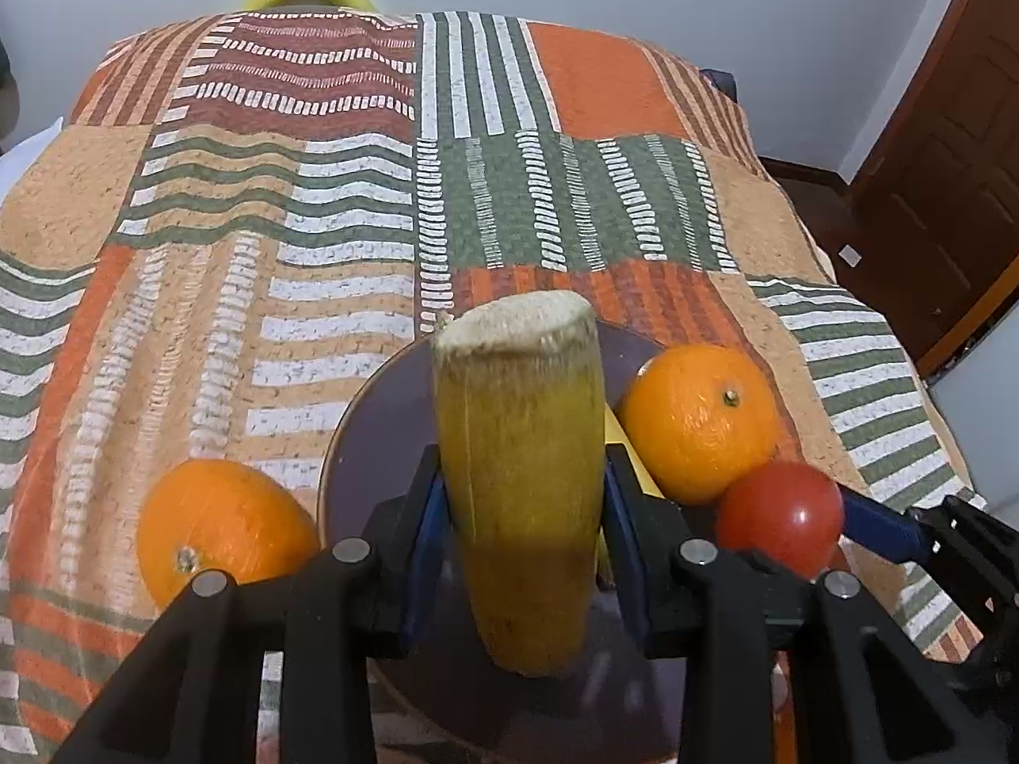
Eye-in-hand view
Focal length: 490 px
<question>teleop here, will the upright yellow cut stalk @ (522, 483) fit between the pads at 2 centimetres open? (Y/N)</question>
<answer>N</answer>
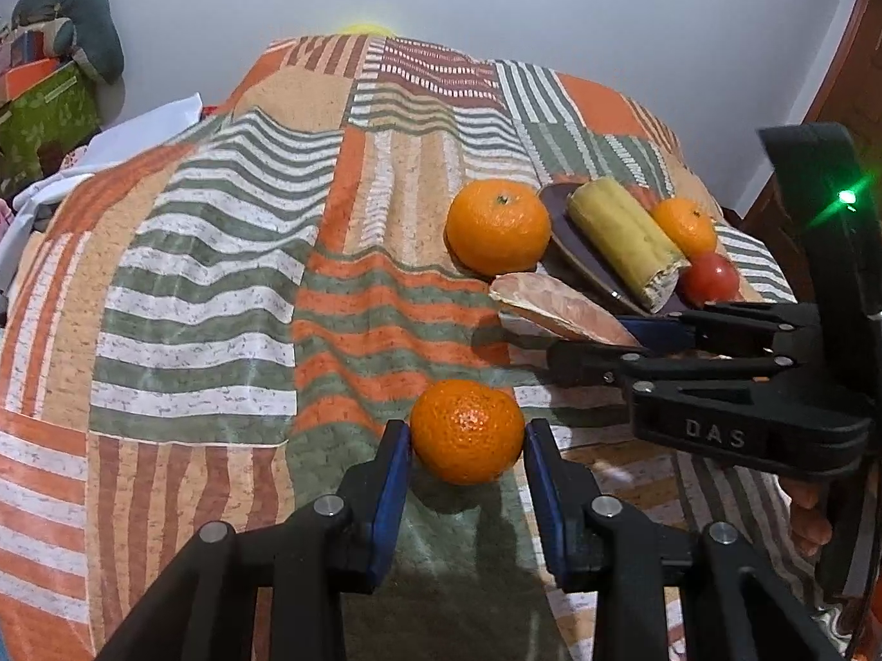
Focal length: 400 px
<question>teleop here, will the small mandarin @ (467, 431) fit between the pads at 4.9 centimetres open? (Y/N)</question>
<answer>Y</answer>
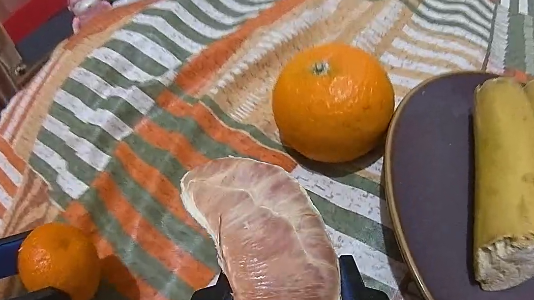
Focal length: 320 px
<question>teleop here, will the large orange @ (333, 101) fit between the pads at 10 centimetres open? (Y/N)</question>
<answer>Y</answer>
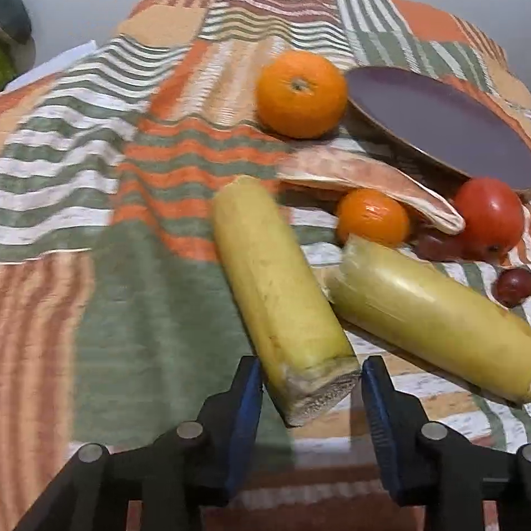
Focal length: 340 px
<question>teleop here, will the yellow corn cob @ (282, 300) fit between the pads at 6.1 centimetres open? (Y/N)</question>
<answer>Y</answer>
